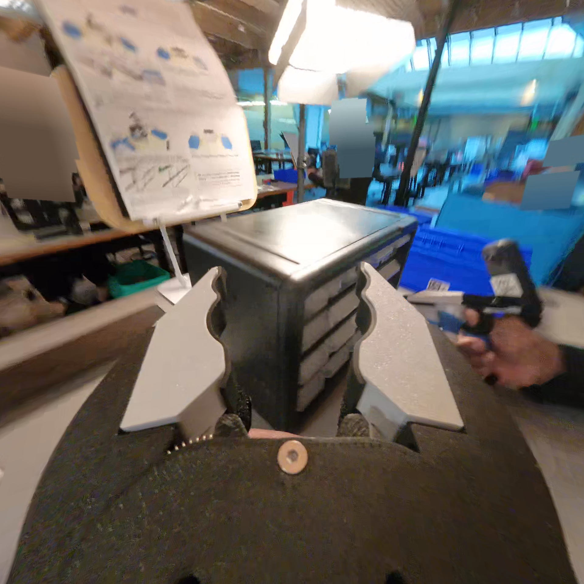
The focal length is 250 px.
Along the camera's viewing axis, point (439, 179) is 4621 mm out.
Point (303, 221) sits 298 mm from the camera.
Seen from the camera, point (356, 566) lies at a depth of 38 mm.
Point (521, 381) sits 318 mm from the camera.
